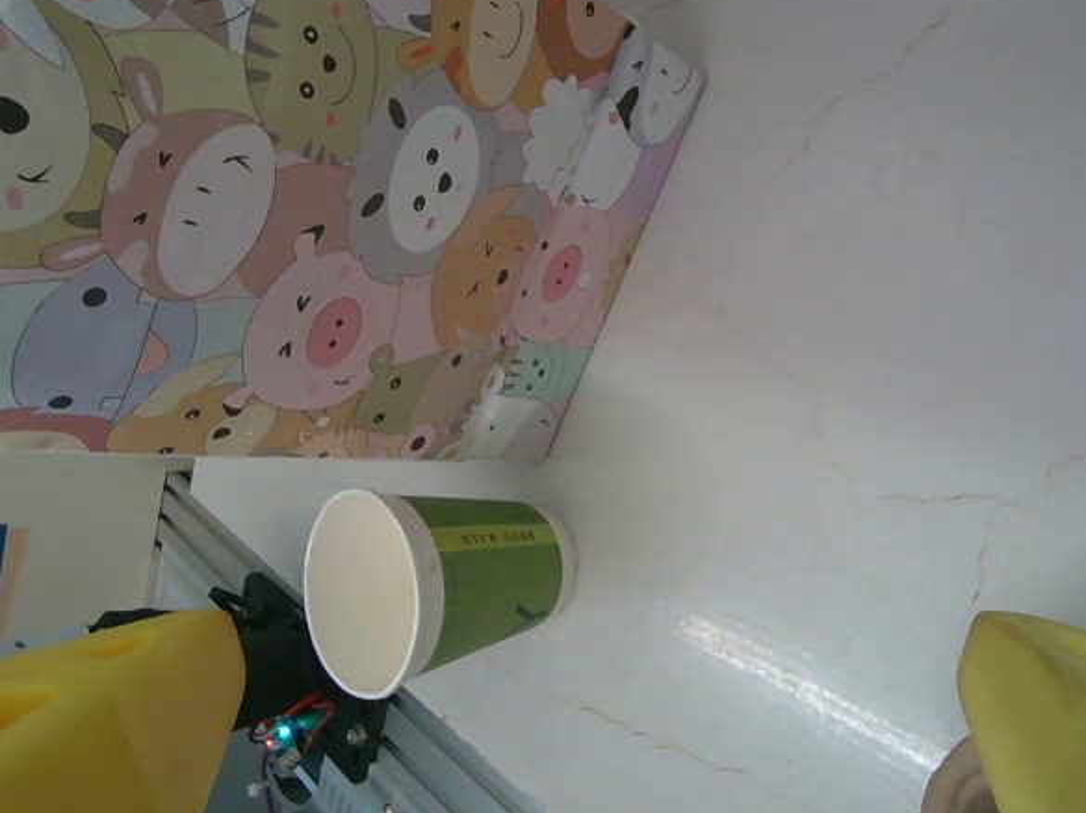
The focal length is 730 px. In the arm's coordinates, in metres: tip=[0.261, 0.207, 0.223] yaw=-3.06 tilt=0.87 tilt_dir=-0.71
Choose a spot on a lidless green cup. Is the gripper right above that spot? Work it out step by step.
Lidless green cup: at (418, 581)
Where the gripper would land: (982, 536)
Error right in the picture ≈ -0.178 m
Error up in the picture ≈ -0.023 m
Picture right, in the arm's axes = (cos(yaw), sin(yaw)) = (cos(-3.06), sin(-3.06)) = (-0.997, -0.082)
Picture up, in the arm's axes = (-sin(yaw), cos(yaw)) = (0.082, -0.997)
Move = error right * picture right + error up * picture up = -0.178 * (-0.997, -0.082) + (-0.023) * (0.082, -0.997) = (0.176, 0.038) m
Target = tip + move = (0.261, 0.207) + (0.176, 0.038) = (0.437, 0.245) m
Length of the move = sqrt(0.176^2 + 0.038^2) = 0.180 m
Lined up (within 0.02 m)? 0.180 >= 0.02, so no
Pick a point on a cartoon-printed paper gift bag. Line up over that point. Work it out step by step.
Cartoon-printed paper gift bag: at (323, 210)
Where the gripper would land: (982, 536)
Error right in the picture ≈ -0.151 m
Error up in the picture ≈ 0.105 m
Picture right, in the arm's axes = (cos(yaw), sin(yaw)) = (cos(-3.06), sin(-3.06)) = (-0.997, -0.082)
Picture up, in the arm's axes = (-sin(yaw), cos(yaw)) = (0.082, -0.997)
Move = error right * picture right + error up * picture up = -0.151 * (-0.997, -0.082) + 0.105 * (0.082, -0.997) = (0.159, -0.092) m
Target = tip + move = (0.261, 0.207) + (0.159, -0.092) = (0.420, 0.115) m
Length of the move = sqrt(0.159^2 + (-0.092)^2) = 0.184 m
Lined up already (within 0.02 m)? 0.184 >= 0.02, so no
